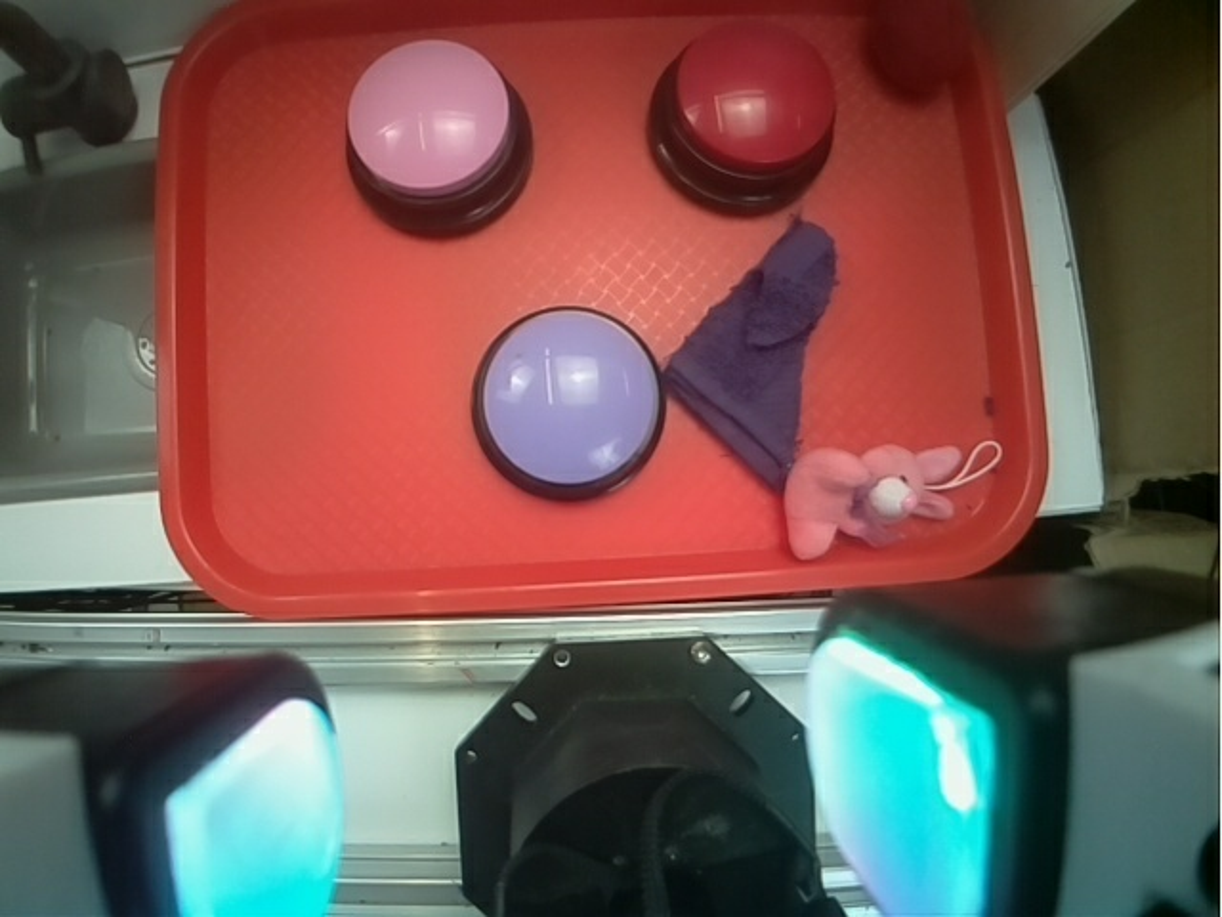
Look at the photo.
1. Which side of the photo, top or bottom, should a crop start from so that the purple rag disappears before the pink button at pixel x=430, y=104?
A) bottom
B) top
A)
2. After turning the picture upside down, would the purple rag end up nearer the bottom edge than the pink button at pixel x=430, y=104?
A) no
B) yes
A)
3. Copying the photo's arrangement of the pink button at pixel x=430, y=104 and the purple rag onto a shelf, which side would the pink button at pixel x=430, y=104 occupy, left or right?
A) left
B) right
A)
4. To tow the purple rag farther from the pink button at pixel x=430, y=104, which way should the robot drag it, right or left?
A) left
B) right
B)
